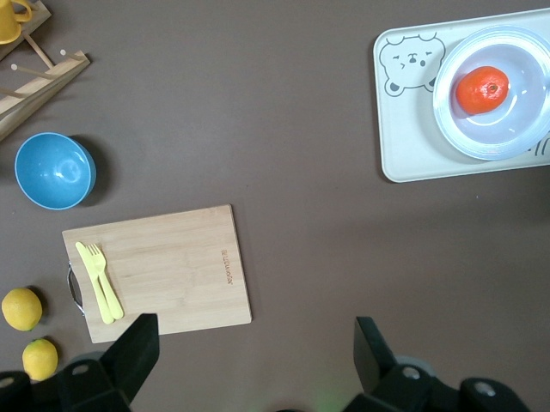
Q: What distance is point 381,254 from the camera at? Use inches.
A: It's roughly 25.3 in from the lens.
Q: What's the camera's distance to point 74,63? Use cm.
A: Point 74,63 sits about 57.7 cm away.
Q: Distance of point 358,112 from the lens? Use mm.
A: It's 602 mm away.
